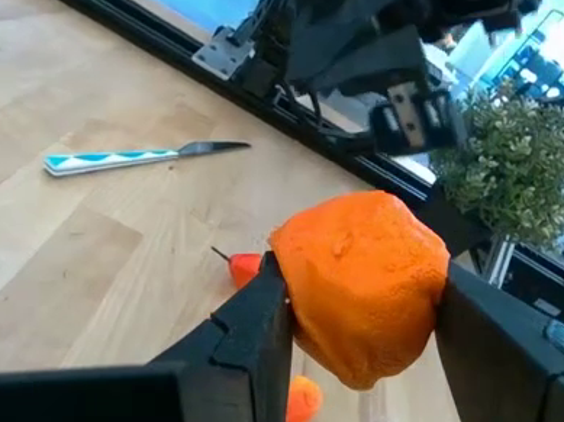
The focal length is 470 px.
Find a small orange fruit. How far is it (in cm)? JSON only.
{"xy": [360, 270], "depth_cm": 9.1}
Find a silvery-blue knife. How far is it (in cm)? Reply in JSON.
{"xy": [144, 155], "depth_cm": 39.9}
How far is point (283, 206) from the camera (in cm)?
47.0
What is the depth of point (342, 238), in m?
0.096
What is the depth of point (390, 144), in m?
0.306
